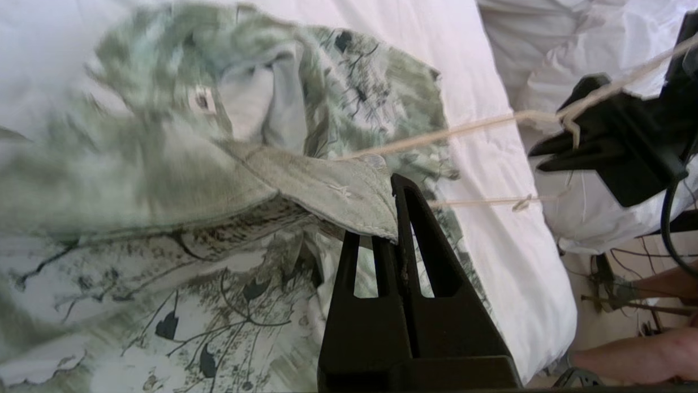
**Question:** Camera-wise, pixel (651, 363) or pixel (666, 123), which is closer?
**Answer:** Pixel (666, 123)

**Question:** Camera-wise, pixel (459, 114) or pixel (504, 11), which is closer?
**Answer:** Pixel (459, 114)

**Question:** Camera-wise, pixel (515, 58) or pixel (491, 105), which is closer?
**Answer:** Pixel (491, 105)

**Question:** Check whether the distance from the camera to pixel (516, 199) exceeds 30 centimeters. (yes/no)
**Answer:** Yes

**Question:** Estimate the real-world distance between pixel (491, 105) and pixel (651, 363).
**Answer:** 98.8 centimeters

